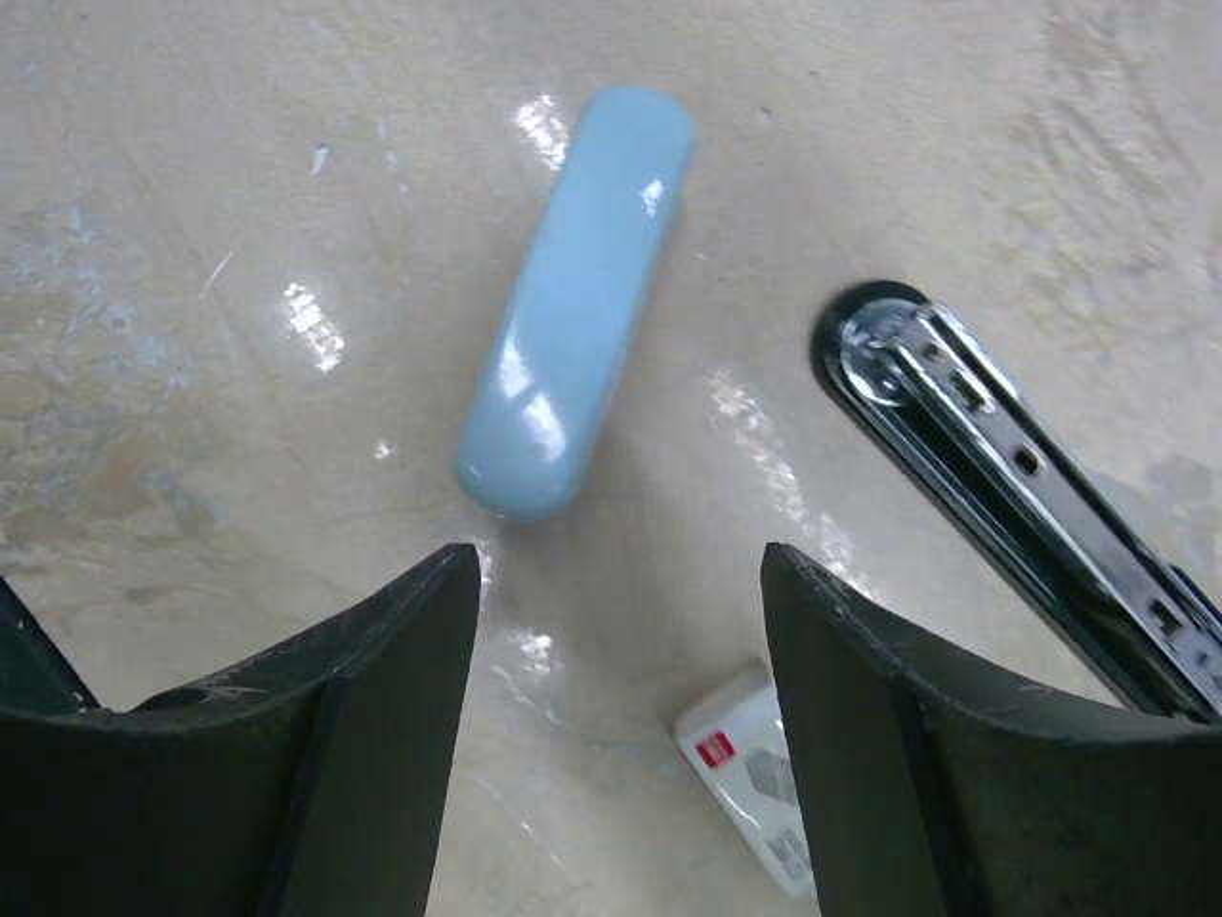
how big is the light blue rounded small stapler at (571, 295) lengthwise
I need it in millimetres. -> The overall length of the light blue rounded small stapler at (571, 295) works out to 103 mm.
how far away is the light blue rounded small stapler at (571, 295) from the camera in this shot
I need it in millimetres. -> The light blue rounded small stapler at (571, 295) has a depth from the camera of 165 mm.
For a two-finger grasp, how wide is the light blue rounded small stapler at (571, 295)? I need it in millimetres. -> The span of the light blue rounded small stapler at (571, 295) from edge to edge is 28 mm.
